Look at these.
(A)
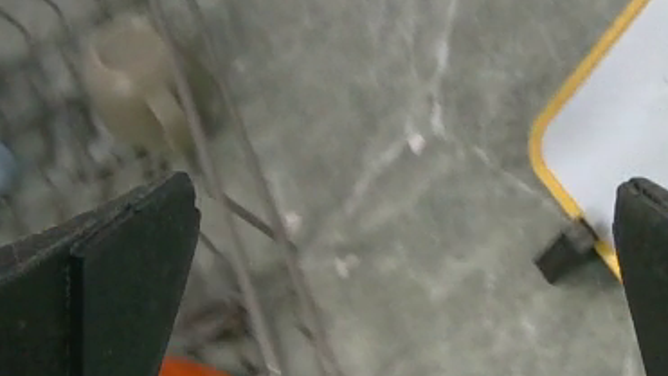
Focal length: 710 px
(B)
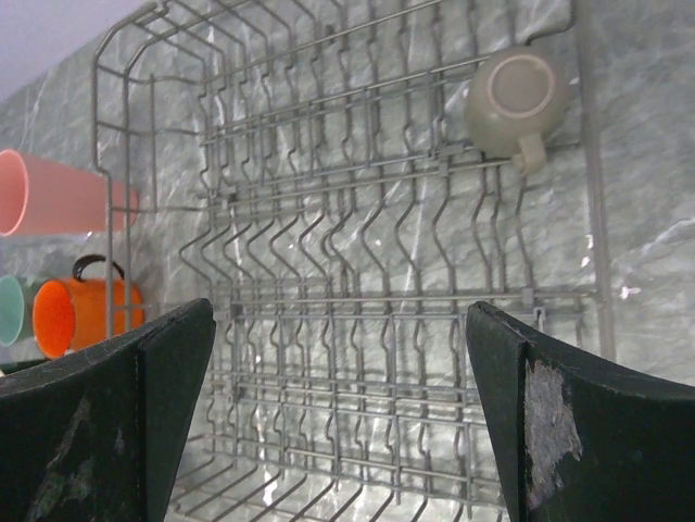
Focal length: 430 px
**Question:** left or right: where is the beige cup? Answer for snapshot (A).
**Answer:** left

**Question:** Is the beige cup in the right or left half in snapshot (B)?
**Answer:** right

